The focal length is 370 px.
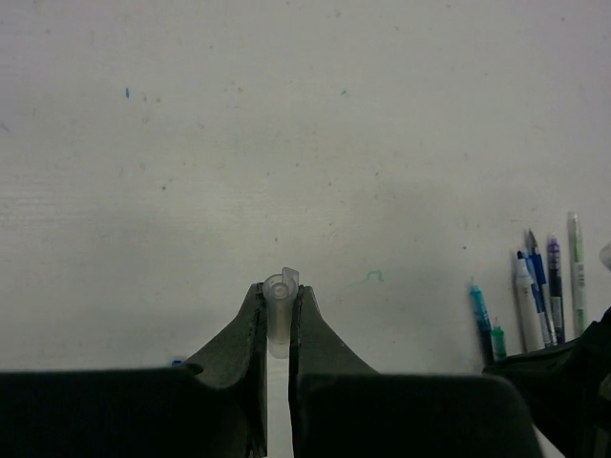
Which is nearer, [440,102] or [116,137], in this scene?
[116,137]

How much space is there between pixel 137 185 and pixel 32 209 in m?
0.057

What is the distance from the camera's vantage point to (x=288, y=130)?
10.81 inches

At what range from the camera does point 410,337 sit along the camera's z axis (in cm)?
29.8

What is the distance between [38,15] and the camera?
0.218 meters

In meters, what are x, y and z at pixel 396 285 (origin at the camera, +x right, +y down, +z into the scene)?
(0.068, 0.043, 0.298)

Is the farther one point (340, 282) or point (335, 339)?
point (340, 282)

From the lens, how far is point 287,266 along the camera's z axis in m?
0.264

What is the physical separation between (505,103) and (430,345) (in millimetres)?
253

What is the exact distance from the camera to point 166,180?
23.7 centimetres

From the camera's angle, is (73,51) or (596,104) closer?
(73,51)

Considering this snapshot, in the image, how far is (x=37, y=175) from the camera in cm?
21.0

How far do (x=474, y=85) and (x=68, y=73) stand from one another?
337mm

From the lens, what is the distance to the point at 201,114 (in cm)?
25.1

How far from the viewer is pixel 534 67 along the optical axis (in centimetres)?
39.7

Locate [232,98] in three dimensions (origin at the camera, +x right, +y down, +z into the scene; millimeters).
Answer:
(-55, -93, 260)

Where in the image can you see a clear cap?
[280,286]

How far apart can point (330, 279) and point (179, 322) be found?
0.109 meters
